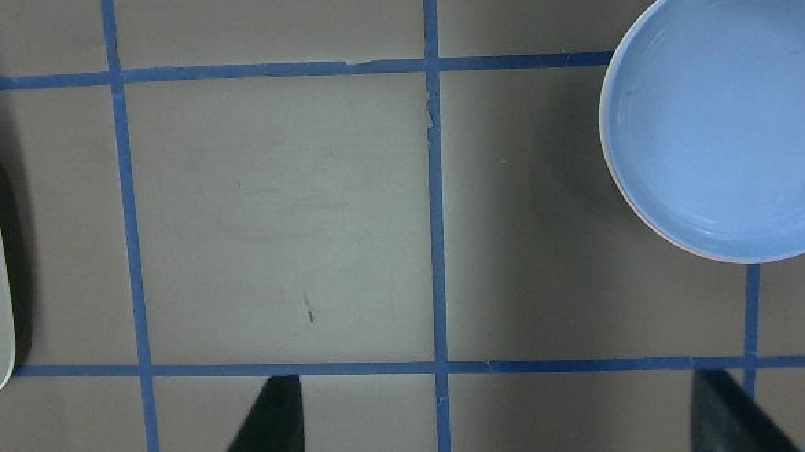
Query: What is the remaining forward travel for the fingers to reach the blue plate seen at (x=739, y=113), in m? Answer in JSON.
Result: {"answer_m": 0.315}
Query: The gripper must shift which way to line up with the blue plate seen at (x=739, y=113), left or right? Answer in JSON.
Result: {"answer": "right"}
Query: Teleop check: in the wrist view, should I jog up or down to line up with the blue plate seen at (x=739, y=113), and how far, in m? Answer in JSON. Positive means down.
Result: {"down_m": -0.055}
